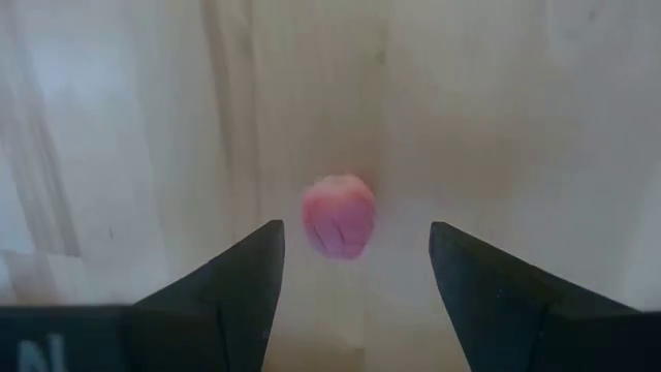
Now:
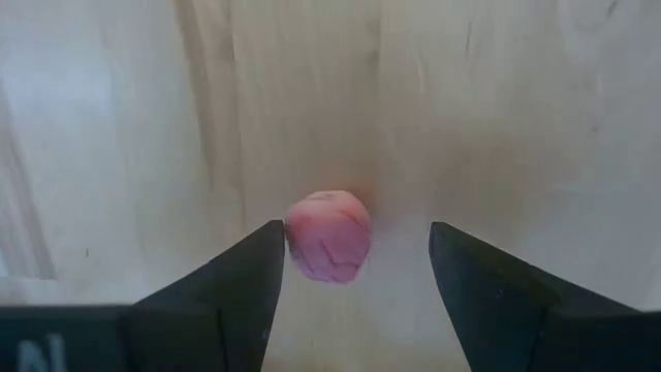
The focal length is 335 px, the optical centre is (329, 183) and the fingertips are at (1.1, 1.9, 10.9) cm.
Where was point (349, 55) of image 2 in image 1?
[358, 54]
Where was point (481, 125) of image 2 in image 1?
[476, 120]
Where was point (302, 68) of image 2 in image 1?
[315, 65]
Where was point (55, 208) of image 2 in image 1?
[82, 191]
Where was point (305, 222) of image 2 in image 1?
[319, 203]
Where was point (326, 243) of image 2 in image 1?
[338, 222]
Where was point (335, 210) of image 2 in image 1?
[345, 192]
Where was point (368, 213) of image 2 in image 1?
[373, 196]
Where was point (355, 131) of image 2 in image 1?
[362, 124]
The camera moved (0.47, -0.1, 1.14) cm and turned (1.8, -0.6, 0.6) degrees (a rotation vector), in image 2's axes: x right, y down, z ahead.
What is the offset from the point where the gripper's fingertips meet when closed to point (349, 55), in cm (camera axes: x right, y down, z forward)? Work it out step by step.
In image 1: (358, 54)
Lens distortion: small
With the camera's turn undone = (358, 54) rotated by (-1.8, 0.6, -0.6) degrees = (360, 66)
Disparity in x = 360 − 349 = 11 px
Pixels from centre = 360 − 329 = 31 px
Depth = (focal length × move right − pixels from centre × move ahead) ÷ disparity = (335 × 0.47 − 31 × 1.14) ÷ 11 = (157.45 − 35.34) ÷ 11 = 122.11 ÷ 11 = 11.1 cm
Right of the camera = (x − centre x) × depth ÷ focal length = (349 − 329) × 11.1 ÷ 335 = 0.7 cm
Down from the camera = (y − centre y) × depth ÷ focal length = (55 − 183) × 11.1 ÷ 335 = -4.2 cm
From the fingertips = (right, down, depth) − fingertips = (0.7, -4.2, 11.1) − (1.1, 1.9, 10.9) = (-0.4, -6.1, 0.2) cm
Between the fingers? no
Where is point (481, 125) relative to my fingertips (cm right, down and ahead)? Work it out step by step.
In image 1: (476, 120)
Lens distortion: small
With the camera's turn undone = (476, 120) rotated by (-1.8, 0.6, -0.6) degrees = (479, 129)
Disparity in y = 129 − 125 = 4 px, too small to triangulate
Depth by eye ≈ 10.1 cm
Right of the camera = (x − centre x) × depth ÷ focal length = (481 − 329) × 10.1 ÷ 335 = 4.6 cm
Down from the camera = (y − centre y) × depth ÷ focal length = (125 − 183) × 10.1 ÷ 335 = -1.7 cm
From the fingertips = (right, down, depth) − fingertips = (4.6, -1.7, 10.1) − (1.1, 1.9, 10.9) = (3.5, -3.6, -0.8) cm
Between the fingers? no
